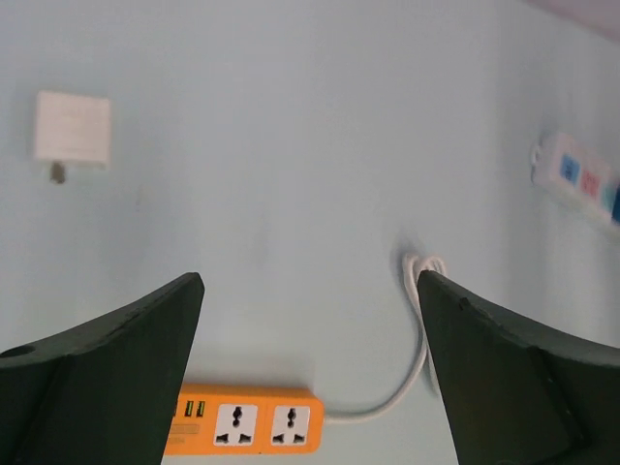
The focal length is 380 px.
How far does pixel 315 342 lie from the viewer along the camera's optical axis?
0.39m

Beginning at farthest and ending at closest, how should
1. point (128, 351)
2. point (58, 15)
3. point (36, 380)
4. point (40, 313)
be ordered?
point (58, 15)
point (40, 313)
point (128, 351)
point (36, 380)

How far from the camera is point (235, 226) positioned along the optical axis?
369mm

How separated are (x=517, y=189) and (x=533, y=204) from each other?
0.03 metres

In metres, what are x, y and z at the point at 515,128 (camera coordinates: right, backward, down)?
(0.281, -0.520, -0.148)

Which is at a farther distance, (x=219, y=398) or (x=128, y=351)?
(x=219, y=398)

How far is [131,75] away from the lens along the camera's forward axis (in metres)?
0.35

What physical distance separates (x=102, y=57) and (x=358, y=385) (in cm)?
40.5

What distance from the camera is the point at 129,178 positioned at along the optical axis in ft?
1.12

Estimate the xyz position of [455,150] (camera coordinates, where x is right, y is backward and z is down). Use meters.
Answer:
(0.180, -0.476, -0.107)

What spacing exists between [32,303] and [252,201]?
0.20 meters

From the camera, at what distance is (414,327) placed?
0.43 meters

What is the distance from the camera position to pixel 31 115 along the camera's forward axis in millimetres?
319

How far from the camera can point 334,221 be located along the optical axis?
1.332ft

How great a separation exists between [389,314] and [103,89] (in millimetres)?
361

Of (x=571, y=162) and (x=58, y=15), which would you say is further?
(x=571, y=162)

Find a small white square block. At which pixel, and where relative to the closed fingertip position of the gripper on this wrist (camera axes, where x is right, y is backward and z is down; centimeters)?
[72,128], offset (-19.9, -16.3, -10.7)

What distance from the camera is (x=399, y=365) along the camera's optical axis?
41.7 cm
